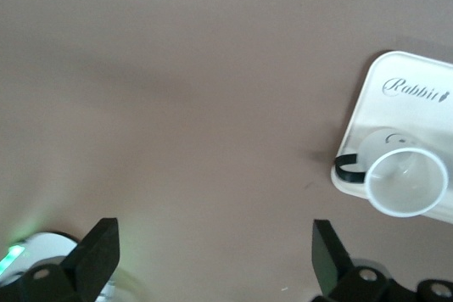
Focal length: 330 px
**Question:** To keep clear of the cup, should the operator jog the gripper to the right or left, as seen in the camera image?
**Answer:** left

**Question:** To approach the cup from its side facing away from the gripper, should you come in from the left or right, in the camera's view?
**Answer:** right

